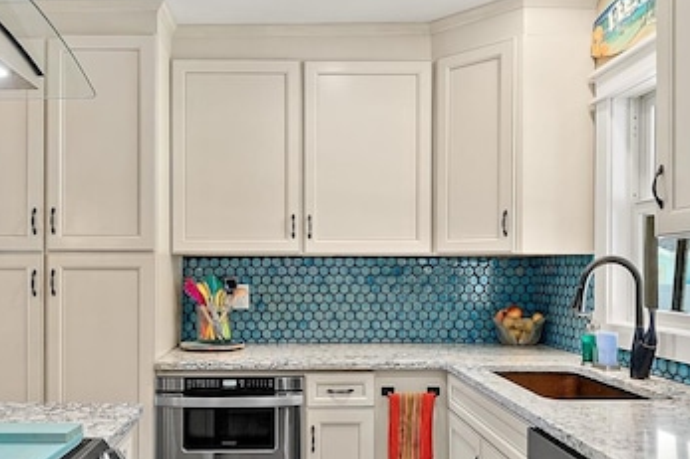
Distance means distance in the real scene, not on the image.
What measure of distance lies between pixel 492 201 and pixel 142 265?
1617 millimetres

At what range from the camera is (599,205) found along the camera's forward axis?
2874mm

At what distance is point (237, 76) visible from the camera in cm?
317

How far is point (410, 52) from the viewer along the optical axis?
3.26m

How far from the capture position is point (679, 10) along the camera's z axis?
1.75 m

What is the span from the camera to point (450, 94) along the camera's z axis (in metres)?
3.16

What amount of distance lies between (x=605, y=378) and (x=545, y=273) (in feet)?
3.71

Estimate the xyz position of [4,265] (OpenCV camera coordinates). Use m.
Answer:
(-1.52, 0.16, 2.77)

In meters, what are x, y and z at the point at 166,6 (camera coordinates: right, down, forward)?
(-0.83, -1.01, 2.99)

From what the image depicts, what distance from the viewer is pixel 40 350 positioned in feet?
8.95

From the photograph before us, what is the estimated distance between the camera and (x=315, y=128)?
10.4ft

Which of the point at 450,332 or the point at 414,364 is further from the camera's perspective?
the point at 450,332

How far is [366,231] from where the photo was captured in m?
3.16

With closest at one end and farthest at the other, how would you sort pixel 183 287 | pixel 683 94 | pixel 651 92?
pixel 683 94
pixel 651 92
pixel 183 287

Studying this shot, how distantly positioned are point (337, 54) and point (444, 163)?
0.75m

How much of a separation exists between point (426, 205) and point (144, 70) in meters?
1.45

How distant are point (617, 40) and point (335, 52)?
125cm

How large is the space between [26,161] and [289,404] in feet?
5.23

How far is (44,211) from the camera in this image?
2798mm

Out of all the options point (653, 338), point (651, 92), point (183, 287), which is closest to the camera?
point (653, 338)

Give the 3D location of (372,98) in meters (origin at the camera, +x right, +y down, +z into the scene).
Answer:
(0.13, -0.63, 3.20)

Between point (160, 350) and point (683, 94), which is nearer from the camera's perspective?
point (683, 94)

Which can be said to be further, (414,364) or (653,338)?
(414,364)
